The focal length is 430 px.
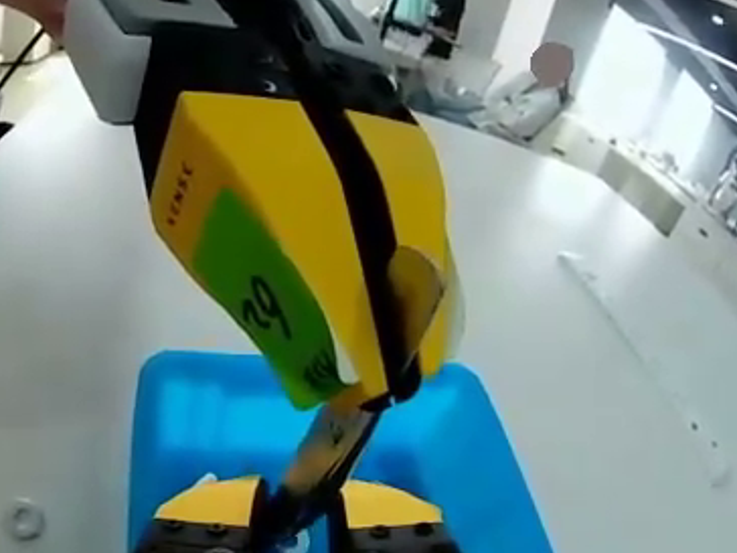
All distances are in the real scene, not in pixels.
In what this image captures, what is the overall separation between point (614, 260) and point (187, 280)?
20.32 inches

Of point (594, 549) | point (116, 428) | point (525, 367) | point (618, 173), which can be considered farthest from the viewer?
point (618, 173)

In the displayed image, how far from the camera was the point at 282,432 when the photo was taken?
144 millimetres

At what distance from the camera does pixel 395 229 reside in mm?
64

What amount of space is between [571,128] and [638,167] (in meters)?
0.725

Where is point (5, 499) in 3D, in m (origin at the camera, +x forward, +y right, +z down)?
(0.093, -0.123, 0.079)

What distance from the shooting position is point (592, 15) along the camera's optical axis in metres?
3.257

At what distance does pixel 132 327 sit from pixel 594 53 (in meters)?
4.793

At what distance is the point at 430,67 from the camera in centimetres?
220.5

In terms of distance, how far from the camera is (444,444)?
0.517 feet

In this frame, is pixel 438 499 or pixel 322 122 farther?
pixel 438 499

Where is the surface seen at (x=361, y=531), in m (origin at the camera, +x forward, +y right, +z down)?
(0.080, 0.000, 0.054)

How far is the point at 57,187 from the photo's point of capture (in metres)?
0.243

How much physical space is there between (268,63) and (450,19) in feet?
8.775

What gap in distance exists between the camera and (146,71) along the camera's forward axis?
57 millimetres

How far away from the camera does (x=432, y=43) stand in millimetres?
2141

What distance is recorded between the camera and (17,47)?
242.0 centimetres

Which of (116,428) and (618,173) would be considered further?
(618,173)

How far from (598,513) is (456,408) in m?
0.122

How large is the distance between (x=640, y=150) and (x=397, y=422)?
10.937 feet

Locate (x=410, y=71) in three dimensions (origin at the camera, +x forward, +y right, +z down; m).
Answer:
(2.115, 0.253, -1.091)

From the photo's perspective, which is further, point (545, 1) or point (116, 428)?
point (545, 1)

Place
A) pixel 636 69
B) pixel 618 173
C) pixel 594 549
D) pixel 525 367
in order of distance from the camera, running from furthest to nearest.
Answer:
pixel 636 69 > pixel 618 173 > pixel 525 367 > pixel 594 549
